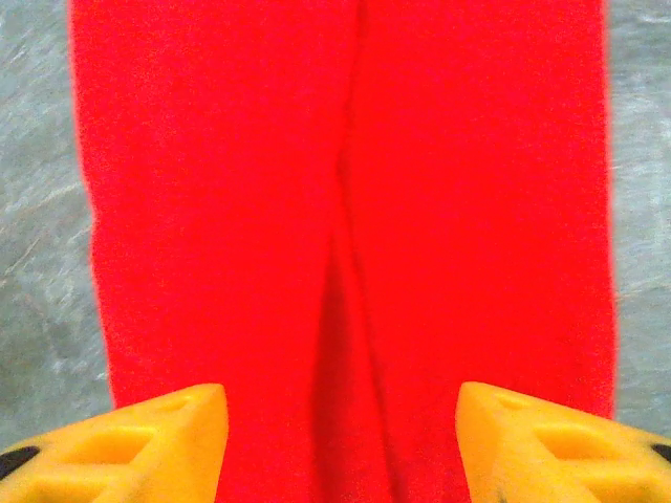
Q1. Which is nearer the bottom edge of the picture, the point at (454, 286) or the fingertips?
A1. the fingertips

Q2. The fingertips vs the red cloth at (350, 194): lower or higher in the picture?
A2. lower

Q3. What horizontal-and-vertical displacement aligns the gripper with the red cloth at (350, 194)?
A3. right 0.3 centimeters, up 3.0 centimeters

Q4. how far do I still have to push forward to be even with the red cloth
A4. 5.8 centimeters

